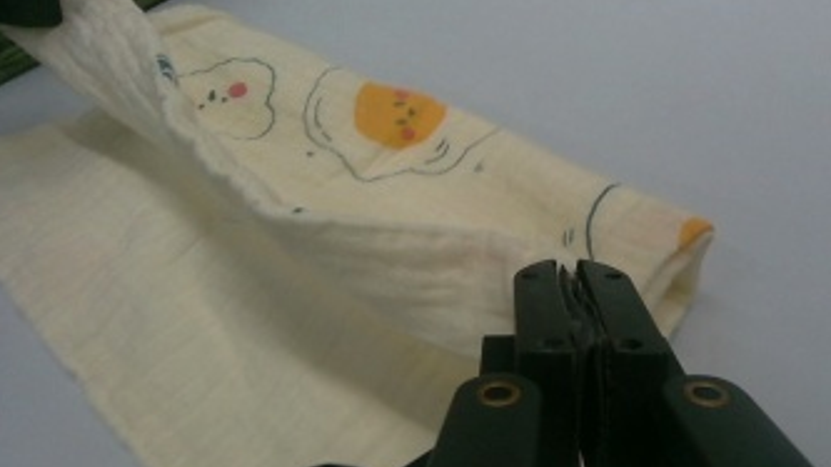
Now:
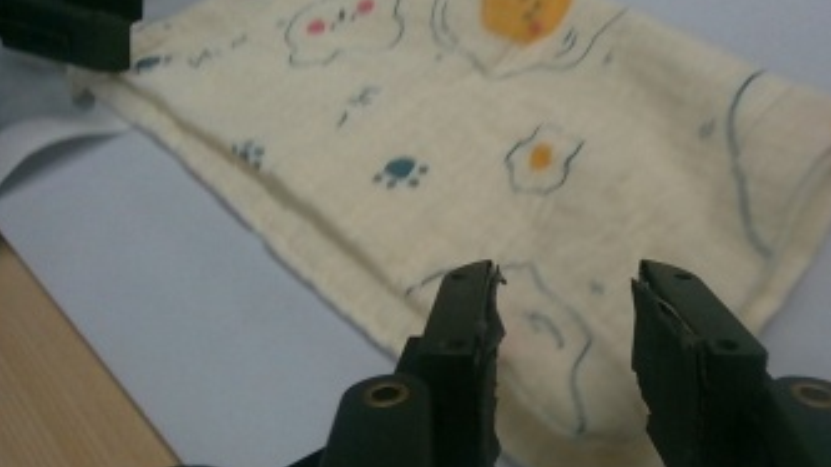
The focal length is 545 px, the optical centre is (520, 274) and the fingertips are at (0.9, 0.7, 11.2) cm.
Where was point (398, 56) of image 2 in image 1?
[268, 147]
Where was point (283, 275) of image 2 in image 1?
[102, 436]
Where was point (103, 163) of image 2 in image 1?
out of view
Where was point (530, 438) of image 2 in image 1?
out of view
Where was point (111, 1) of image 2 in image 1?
out of view
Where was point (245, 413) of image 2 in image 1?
out of view
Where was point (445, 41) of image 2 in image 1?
[317, 137]
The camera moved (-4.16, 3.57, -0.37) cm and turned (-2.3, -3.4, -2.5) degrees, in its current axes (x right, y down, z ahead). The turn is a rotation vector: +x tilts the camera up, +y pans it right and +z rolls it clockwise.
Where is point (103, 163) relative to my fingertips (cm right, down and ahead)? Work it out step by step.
In image 1: out of view, so can't triangulate
Depth ~ 21.0 cm
Right of the camera ~ -16.3 cm
Down from the camera ~ -4.3 cm
Offset = (right, down, depth) - fingertips = (-16.3, -4.3, 21.0) - (0.9, 0.7, 11.2) = (-17.2, -5.0, 9.8) cm
Between the fingers? no
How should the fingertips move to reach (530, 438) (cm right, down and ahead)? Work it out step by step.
In image 1: out of view, so can't triangulate
Depth ~ 11.8 cm
Right of the camera = (x - centre x) * depth / focal length = (530 - 520) * 11.8 / 545 = 0.2 cm
Down from the camera = (y - centre y) * depth / focal length = (438 - 274) * 11.8 / 545 = 3.6 cm
Offset = (right, down, depth) - fingertips = (0.2, 3.6, 11.8) - (0.9, 0.7, 11.2) = (-0.7, 2.9, 0.6) cm
Between the fingers? no
